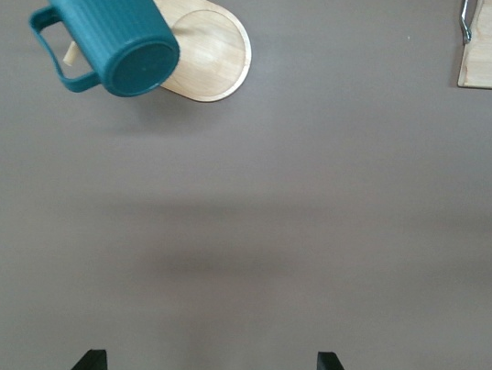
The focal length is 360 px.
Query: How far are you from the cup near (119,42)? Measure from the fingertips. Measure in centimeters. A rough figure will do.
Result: 24cm
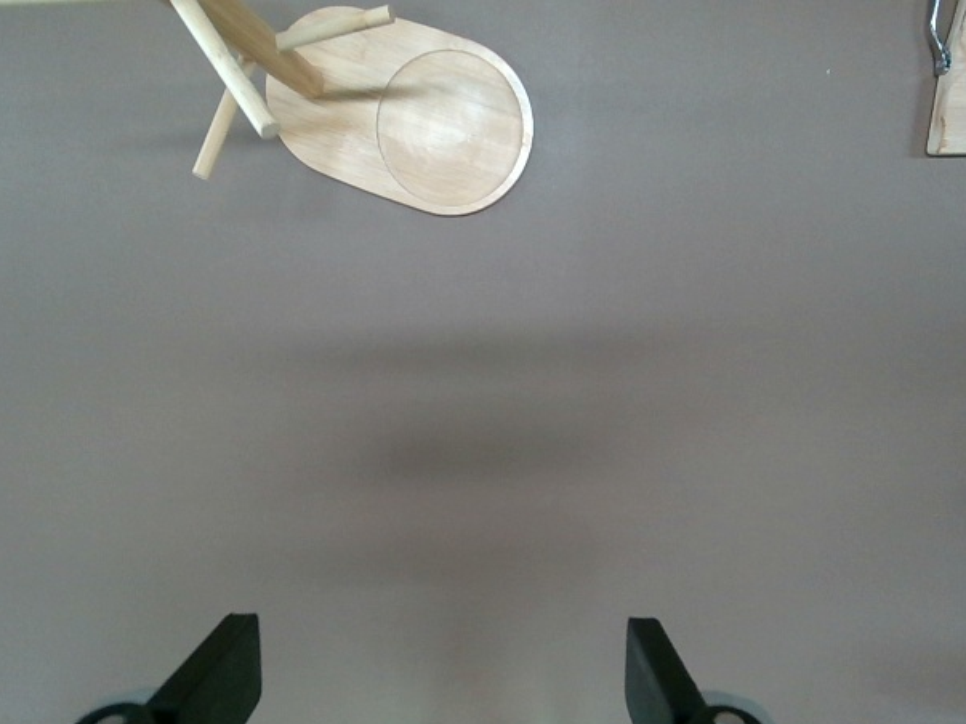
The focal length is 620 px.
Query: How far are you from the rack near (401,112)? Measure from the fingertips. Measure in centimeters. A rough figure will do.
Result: 44cm
